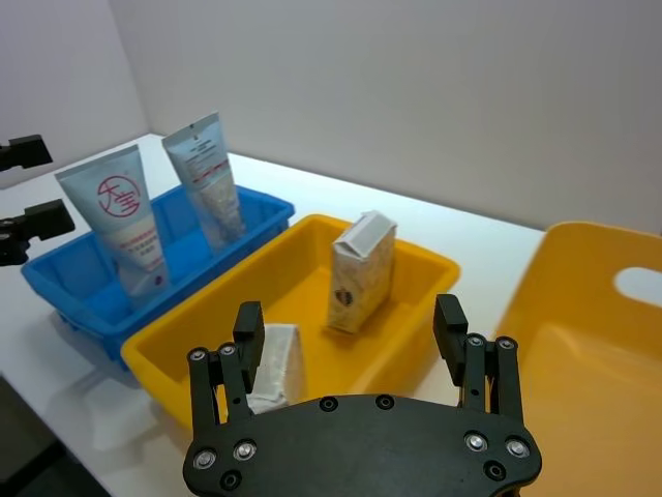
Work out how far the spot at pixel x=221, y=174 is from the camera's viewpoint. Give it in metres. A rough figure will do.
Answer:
0.44 meters
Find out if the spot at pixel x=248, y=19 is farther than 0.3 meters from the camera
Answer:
Yes
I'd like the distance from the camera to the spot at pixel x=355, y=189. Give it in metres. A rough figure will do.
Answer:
0.64 meters
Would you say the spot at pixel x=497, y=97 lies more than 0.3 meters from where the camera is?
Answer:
Yes
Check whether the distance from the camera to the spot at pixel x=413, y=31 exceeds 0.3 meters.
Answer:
Yes
